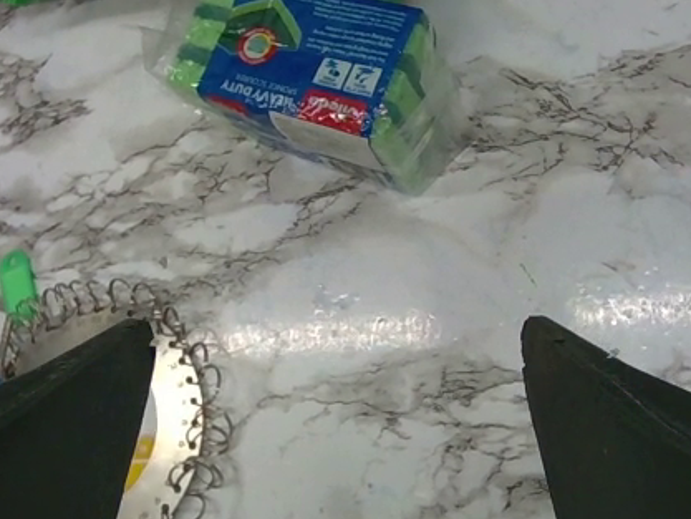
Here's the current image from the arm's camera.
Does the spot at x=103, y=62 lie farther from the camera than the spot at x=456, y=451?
Yes

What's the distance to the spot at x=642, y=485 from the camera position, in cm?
8.6 centimeters

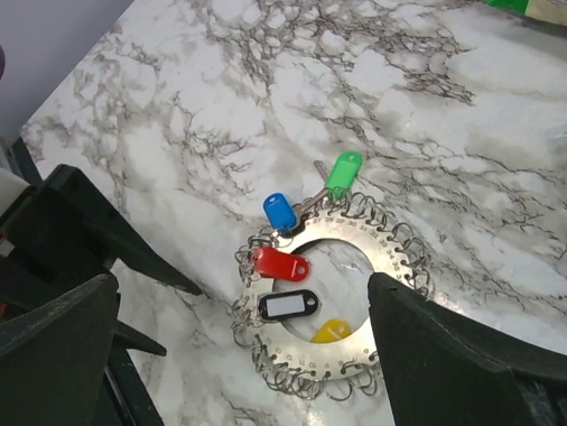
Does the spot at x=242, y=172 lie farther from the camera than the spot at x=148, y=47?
No

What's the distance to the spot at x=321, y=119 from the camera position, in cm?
43.2 centimeters

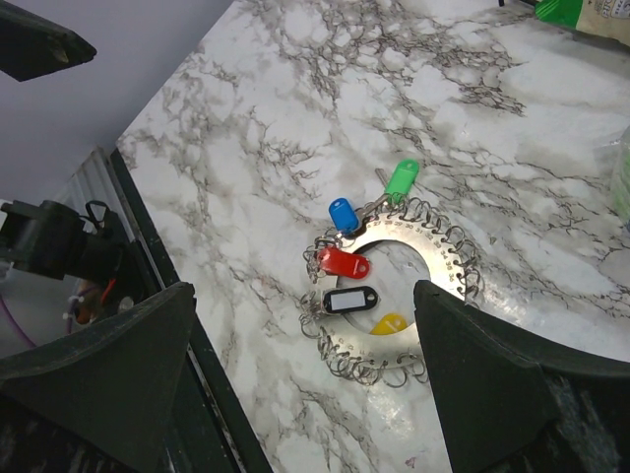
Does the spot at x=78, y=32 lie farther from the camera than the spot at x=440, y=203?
Yes

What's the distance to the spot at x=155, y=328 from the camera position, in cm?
11.2 centimeters

